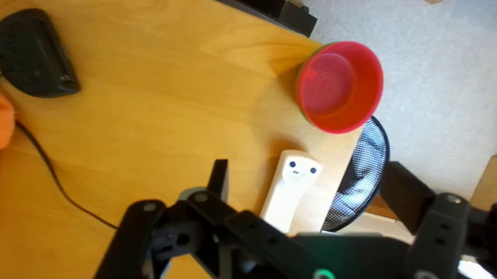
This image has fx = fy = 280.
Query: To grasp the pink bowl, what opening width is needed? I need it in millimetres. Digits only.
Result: 116
